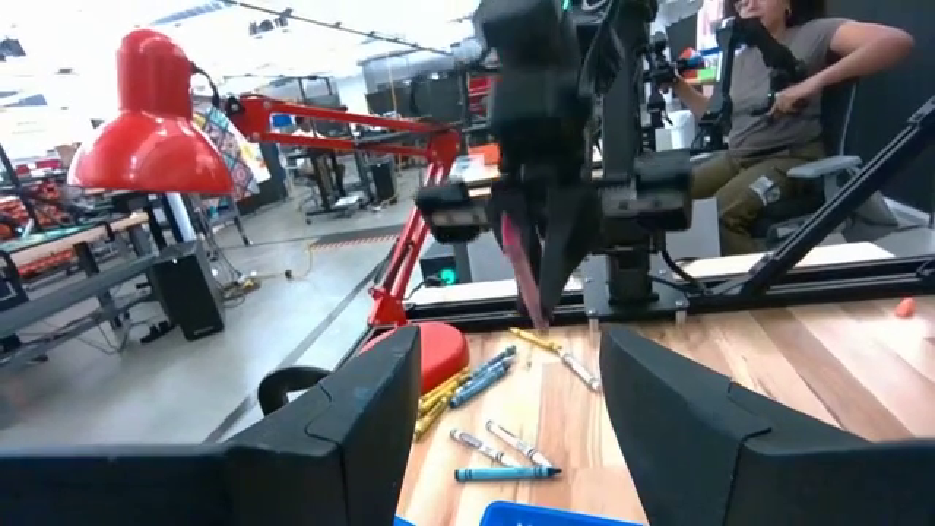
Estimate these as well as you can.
What's the approach distance from the fingertips to the blue crayon located at (531, 472) in meters? Answer in a sentence. Answer: It's 0.220 metres.
If the end effector should aim straight at the blue crayon located at (531, 472), what in-plane move is needed in meters? Answer in a sentence. Answer: That's 0.040 metres to the right and 0.245 metres down.
